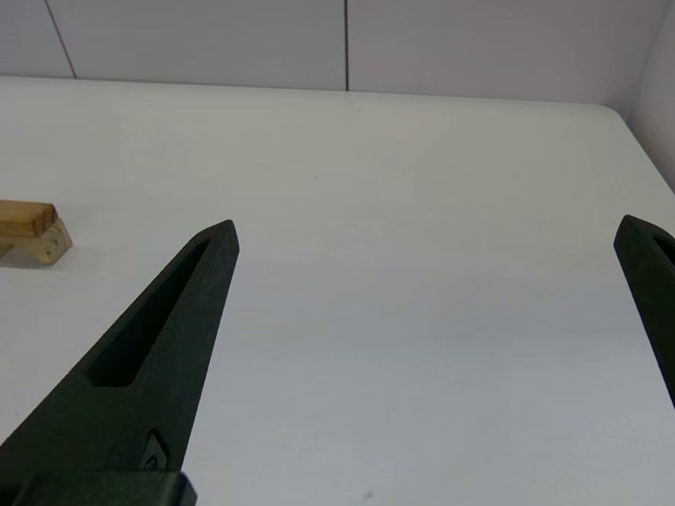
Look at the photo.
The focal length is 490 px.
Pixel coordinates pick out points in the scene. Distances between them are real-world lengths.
The vector from the spot at (x=638, y=431) to the spot at (x=125, y=469) has a length of 30.6 cm.
The camera is separated from the spot at (x=216, y=285) by 11.1 cm.
The range from the camera to the spot at (x=484, y=371) is 32.0 cm.
Comparing the spot at (x=146, y=346) and the spot at (x=451, y=55), the smaller distance from the camera belongs to the spot at (x=146, y=346).
